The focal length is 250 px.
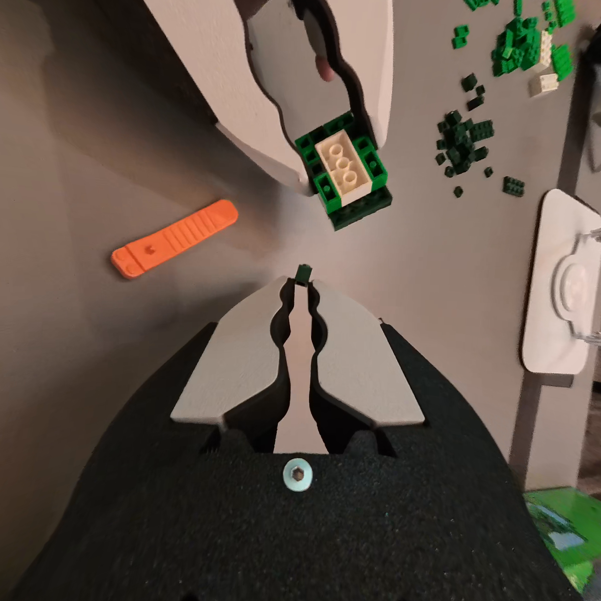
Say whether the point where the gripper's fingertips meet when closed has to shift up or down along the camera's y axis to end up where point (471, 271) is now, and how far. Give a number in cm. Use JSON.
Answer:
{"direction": "up", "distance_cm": 2.0}

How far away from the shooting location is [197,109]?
0.494ft

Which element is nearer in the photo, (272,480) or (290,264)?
(272,480)

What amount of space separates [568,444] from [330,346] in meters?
0.508

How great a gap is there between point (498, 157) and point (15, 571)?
47.9 centimetres

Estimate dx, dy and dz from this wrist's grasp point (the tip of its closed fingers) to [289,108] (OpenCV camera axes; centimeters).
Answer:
(-0.8, -12.3, 3.0)

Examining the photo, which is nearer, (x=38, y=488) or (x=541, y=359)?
(x=38, y=488)

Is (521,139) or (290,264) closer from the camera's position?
(290,264)

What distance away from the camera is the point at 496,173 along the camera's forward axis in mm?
267

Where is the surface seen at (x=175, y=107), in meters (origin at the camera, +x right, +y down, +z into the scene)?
(-0.073, -0.112, 0.146)

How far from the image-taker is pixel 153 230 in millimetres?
145

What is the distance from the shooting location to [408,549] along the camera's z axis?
4.1 cm

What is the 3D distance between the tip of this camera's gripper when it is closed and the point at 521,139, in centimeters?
33.0

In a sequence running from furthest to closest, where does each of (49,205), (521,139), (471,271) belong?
(521,139) > (471,271) > (49,205)

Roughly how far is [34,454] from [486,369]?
0.374 m

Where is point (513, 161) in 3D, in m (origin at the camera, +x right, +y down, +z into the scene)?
(0.235, -0.154, 0.278)

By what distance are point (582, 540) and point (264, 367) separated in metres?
0.404

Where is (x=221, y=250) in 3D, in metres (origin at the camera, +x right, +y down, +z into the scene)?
(-0.050, -0.032, 0.161)

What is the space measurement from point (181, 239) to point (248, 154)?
0.204 ft

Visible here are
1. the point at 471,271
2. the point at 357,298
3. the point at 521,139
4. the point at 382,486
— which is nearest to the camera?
the point at 382,486

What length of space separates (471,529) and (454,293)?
248mm

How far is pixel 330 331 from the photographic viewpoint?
0.300 ft

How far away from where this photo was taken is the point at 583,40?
0.322 metres

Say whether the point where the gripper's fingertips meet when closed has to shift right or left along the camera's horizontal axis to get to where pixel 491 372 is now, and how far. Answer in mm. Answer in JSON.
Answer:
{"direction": "right", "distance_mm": 213}

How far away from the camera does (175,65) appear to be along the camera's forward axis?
9.3 cm

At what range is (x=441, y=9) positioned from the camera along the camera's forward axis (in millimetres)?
223

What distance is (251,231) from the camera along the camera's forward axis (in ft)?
0.551
